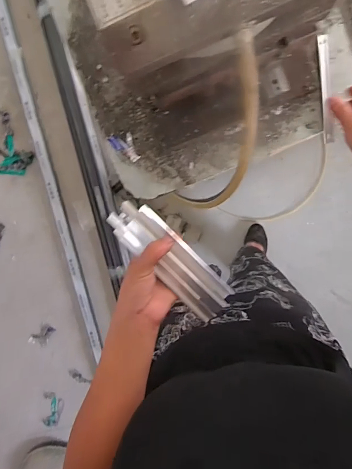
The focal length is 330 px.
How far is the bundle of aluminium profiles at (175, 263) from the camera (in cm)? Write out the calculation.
Edges: (120, 206), (225, 307)
True size ≈ 18.9 cm
Size in pixels = √((225 − 120)² + (307 − 206)²) = 146 px
Depth = focal length × true size ÷ size in pixels = 330 × 18.9 ÷ 146 = 42.7 cm
